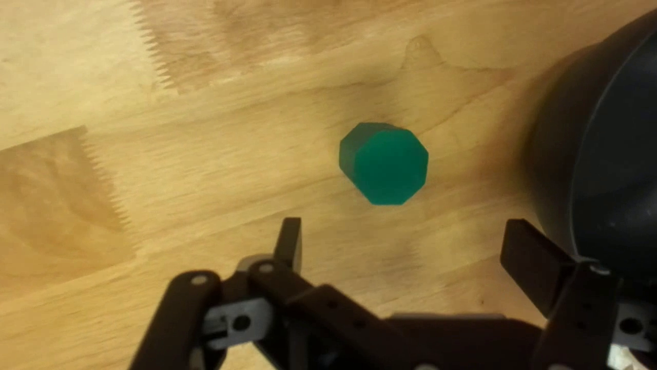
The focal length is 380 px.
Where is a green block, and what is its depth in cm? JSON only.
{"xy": [384, 154], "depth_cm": 17.8}
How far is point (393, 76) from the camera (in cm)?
20.9
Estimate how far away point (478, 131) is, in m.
0.226
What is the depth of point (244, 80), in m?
0.198
